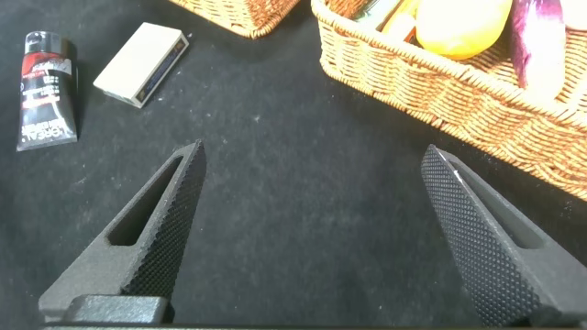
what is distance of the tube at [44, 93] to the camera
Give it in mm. 314 mm
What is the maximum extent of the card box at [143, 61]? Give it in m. 0.097 m
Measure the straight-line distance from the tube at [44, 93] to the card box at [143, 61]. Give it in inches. 4.4 in
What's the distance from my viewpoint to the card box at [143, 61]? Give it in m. 0.315 m
